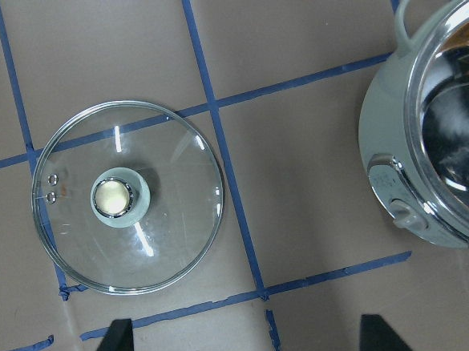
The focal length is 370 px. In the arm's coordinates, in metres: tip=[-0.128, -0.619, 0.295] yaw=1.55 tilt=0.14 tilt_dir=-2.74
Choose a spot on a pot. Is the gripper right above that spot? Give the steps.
Pot: pixel (414, 115)
Spot straight below the gripper: (239, 246)
Error right in the image ≈ 0.154 m
Error up in the image ≈ 0.128 m
Image right, in the arm's axes = (cos(yaw), sin(yaw)) = (cos(1.55), sin(1.55)) = (0.021, 1.000)
Image up, in the arm's axes = (-sin(yaw), cos(yaw)) = (-1.000, 0.021)
Move = error right · image right + error up · image up = 0.154 · (0.021, 1.000) + 0.128 · (-1.000, 0.021) = (-0.125, 0.157) m
New position = tip + move = (-0.128, -0.619) + (-0.125, 0.157) = (-0.253, -0.462) m
Length of the move = √((-0.125)² + 0.157²) = 0.201 m
Lined up (within 0.02 m)? 0.201 ≥ 0.02, so no
